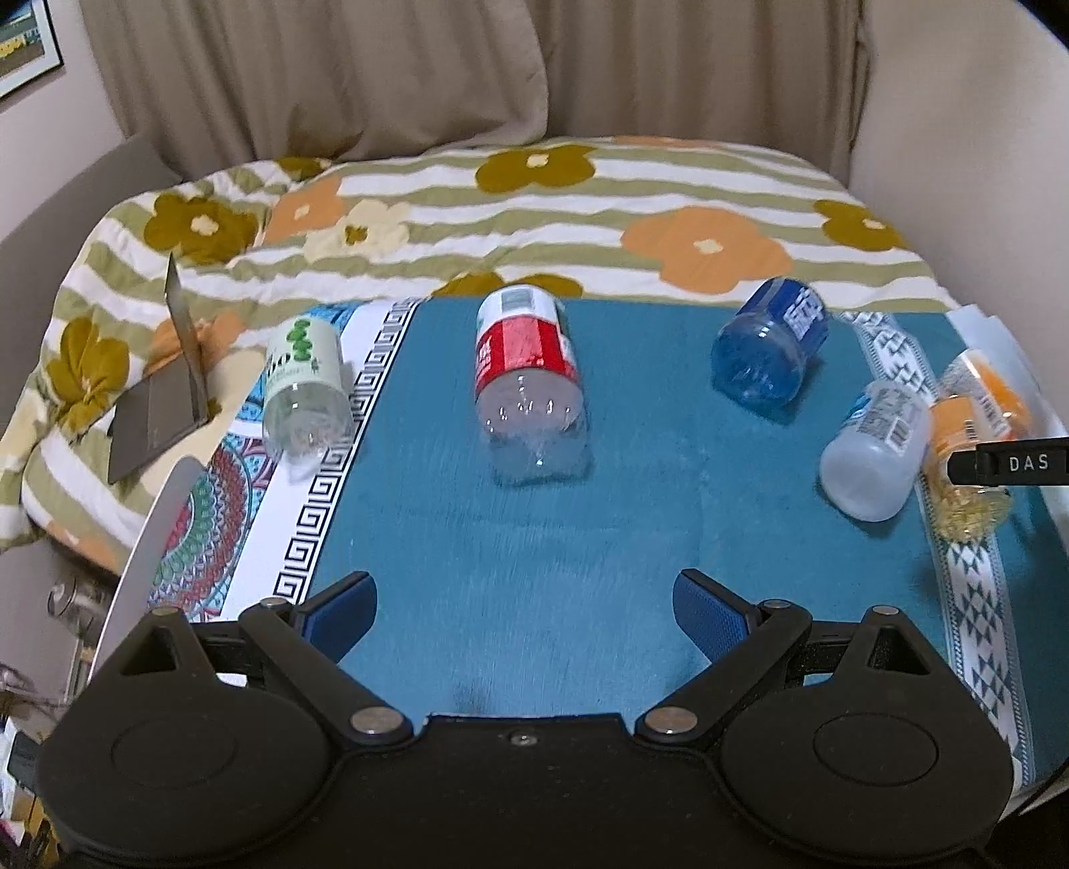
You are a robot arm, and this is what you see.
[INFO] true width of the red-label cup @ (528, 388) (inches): 2.3
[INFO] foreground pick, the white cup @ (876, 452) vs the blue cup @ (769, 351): white cup
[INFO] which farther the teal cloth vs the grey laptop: grey laptop
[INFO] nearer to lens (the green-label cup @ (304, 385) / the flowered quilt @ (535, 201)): green-label cup
